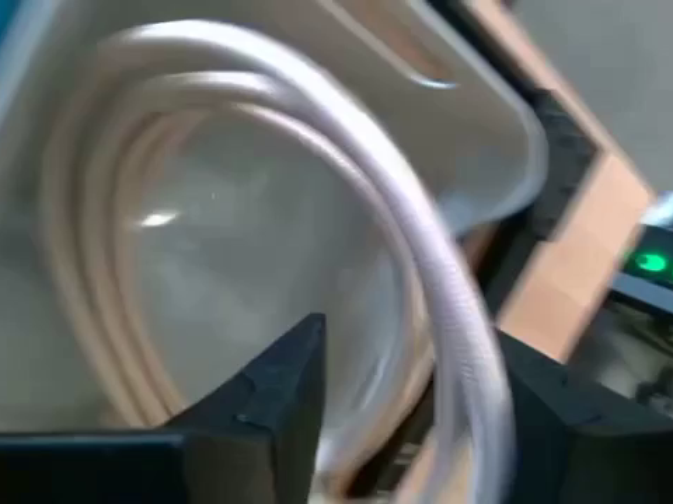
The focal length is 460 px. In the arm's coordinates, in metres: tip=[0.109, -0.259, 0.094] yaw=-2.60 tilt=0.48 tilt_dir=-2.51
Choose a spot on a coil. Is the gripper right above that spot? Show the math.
Coil: at (463, 336)
Spot straight below the gripper: (267, 229)
Gap right in the image ≈ -0.006 m, ignoring height (the point only appears right of the landing spot because of the viewpoint)
Gap up in the image ≈ 0.014 m, ignoring height (the point only appears below the landing spot because of the viewpoint)
Image right, in the arm's axes = (cos(yaw), sin(yaw)) = (cos(-2.60), sin(-2.60)) = (-0.857, -0.516)
Image up, in the arm's axes = (-sin(yaw), cos(yaw)) = (0.516, -0.857)
Move = gap right × image right + gap up × image up = -0.006 × (-0.857, -0.516) + 0.014 × (0.516, -0.857) = (0.012, -0.009) m
Goal = tip + move = (0.109, -0.259) + (0.012, -0.009) = (0.121, -0.268) m
Distance to move = √(0.012² + (-0.009)²) = 0.015 m
Lined up (within 0.02 m)? 0.015 < 0.02, so yes
